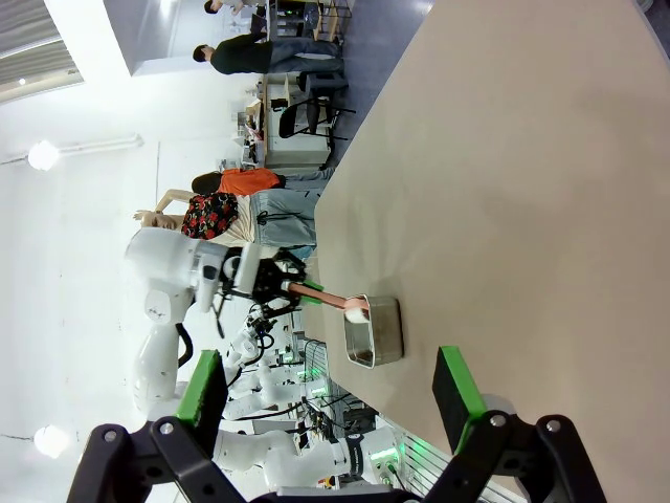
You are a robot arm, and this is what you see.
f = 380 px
**Question:** Of the spot at column 446, row 257 and the spot at column 34, row 242, which is a longer way from the camera?
**Answer:** The spot at column 34, row 242 is more distant.

**Question:** Between the table at column 523, row 168 and the spot at column 205, row 268, how far is it?
**Answer:** Estimated: 18.4 inches.

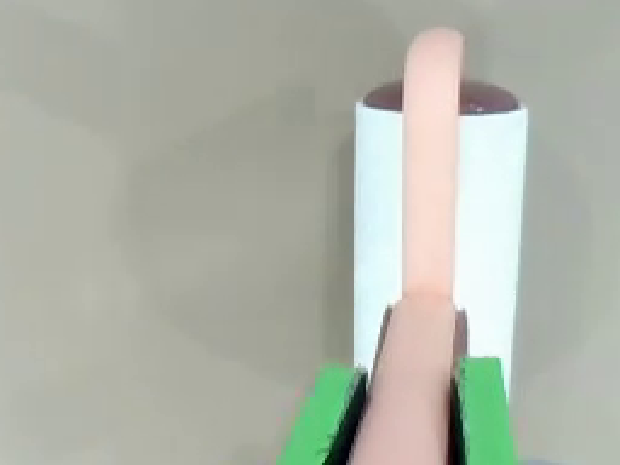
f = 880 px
**Question:** Of the spot at column 42, row 136 and the lint roller at column 441, row 192, which is a longer way from the camera?
**Answer:** The spot at column 42, row 136 is more distant.

**Question:** Between the spot at column 451, row 151 and the lint roller at column 441, row 192, how far is it?
**Answer:** Estimated: 0.4 inches.

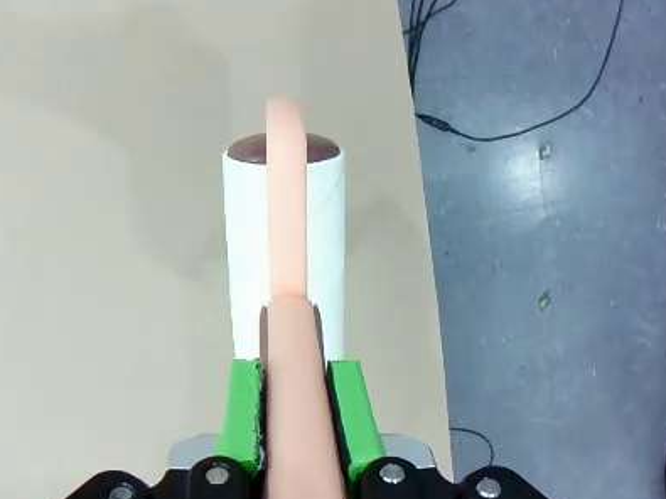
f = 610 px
**Question:** Of the spot at column 292, row 16 and the spot at column 476, row 415, which is a longer way from the camera?
**Answer:** The spot at column 476, row 415 is more distant.

**Question:** Between the spot at column 292, row 16 and the spot at column 476, row 415, how far is it?
**Answer:** Estimated: 48.9 inches.

